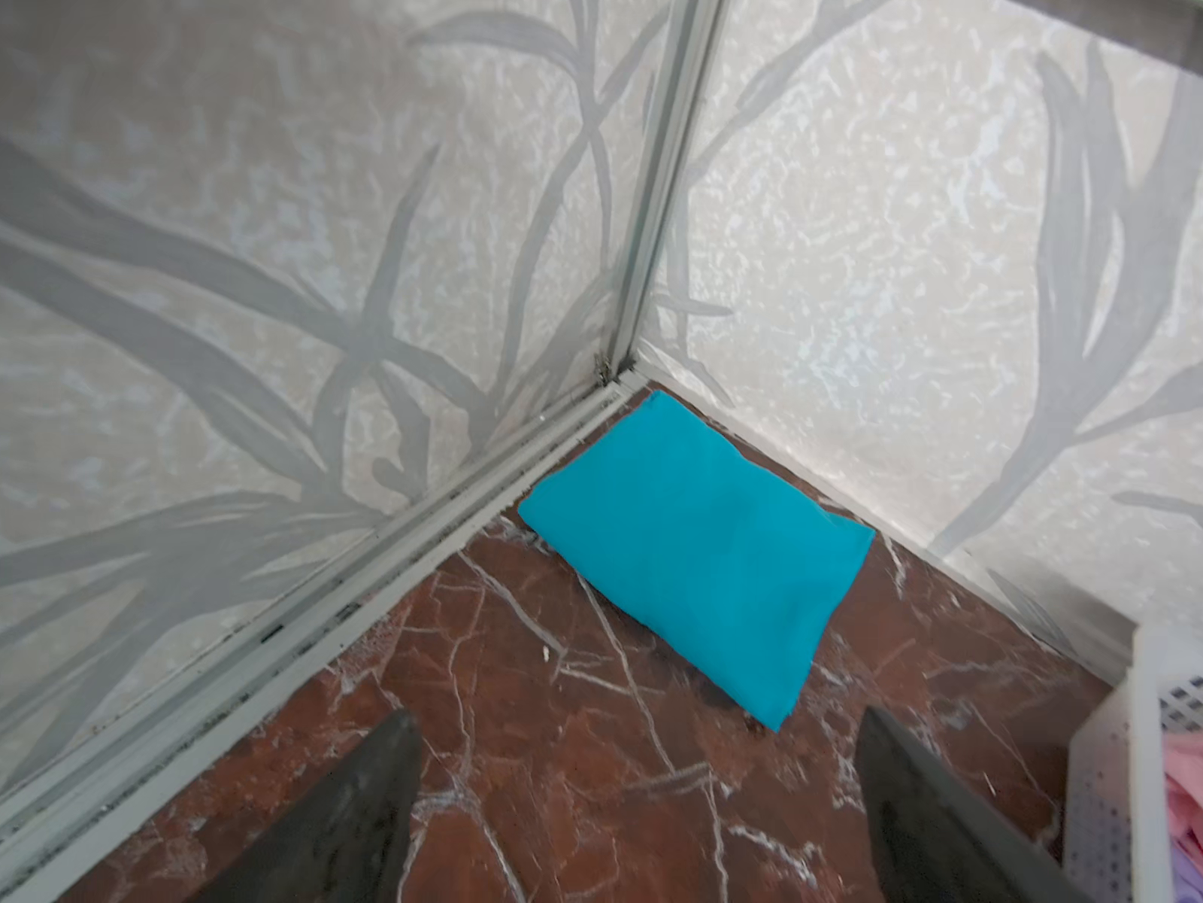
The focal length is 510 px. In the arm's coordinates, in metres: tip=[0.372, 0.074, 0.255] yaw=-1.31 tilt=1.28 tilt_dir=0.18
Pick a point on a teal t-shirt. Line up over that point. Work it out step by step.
Teal t-shirt: at (689, 548)
Where the gripper would land: below the picture
Error right in the picture ≈ 0.101 m
Error up in the picture ≈ 0.201 m
Picture right, in the arm's axes = (cos(yaw), sin(yaw)) = (cos(-1.31), sin(-1.31)) = (0.258, -0.966)
Picture up, in the arm's axes = (-sin(yaw), cos(yaw)) = (0.966, 0.258)
Move = error right × picture right + error up × picture up = 0.101 × (0.258, -0.966) + 0.201 × (0.966, 0.258) = (0.220, -0.046) m
Goal = tip + move = (0.372, 0.074) + (0.220, -0.046) = (0.592, 0.028) m
Distance to move = √(0.220² + (-0.046)²) = 0.225 m
Lined up to begin with (within 0.02 m)? 0.225 ≥ 0.02, so no
